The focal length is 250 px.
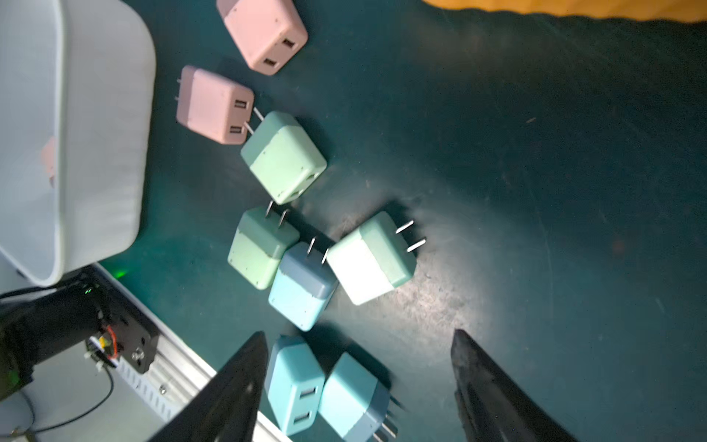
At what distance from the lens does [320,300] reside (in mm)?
170

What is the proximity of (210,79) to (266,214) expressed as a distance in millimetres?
95

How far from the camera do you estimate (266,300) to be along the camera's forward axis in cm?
22.2

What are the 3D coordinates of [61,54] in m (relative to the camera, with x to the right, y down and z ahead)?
(-0.182, -0.090, 0.154)

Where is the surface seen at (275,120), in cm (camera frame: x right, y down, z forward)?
(-5.0, -5.4, 16.0)

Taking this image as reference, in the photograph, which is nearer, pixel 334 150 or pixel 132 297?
pixel 334 150

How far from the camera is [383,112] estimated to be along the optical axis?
6.26 inches

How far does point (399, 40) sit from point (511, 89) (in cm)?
6.9

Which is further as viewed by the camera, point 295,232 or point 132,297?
point 132,297

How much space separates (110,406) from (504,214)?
21.85 inches

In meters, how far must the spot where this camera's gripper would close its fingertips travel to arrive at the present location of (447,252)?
0.09

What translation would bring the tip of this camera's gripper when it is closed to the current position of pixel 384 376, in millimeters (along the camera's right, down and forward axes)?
(20, 70, 98)

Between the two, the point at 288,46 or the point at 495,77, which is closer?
the point at 495,77

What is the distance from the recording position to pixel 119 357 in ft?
1.06

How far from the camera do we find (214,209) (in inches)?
8.82

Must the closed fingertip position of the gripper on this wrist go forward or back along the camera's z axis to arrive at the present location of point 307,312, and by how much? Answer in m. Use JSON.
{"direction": "forward", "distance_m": 0.080}

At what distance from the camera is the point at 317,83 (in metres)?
0.17

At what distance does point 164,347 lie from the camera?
289 mm

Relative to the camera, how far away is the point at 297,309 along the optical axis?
177 millimetres

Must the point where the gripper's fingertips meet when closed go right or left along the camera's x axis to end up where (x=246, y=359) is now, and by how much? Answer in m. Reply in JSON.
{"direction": "left", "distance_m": 0.040}

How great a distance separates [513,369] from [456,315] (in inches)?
1.79

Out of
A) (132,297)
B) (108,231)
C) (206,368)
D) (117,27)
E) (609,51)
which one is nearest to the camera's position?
(609,51)

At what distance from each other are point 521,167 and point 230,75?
213mm

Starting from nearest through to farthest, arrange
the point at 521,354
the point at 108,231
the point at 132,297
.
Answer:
1. the point at 521,354
2. the point at 108,231
3. the point at 132,297

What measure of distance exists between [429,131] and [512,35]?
0.06 meters

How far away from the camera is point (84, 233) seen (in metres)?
0.21

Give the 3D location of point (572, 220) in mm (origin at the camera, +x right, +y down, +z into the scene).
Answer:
(120, 5, 135)
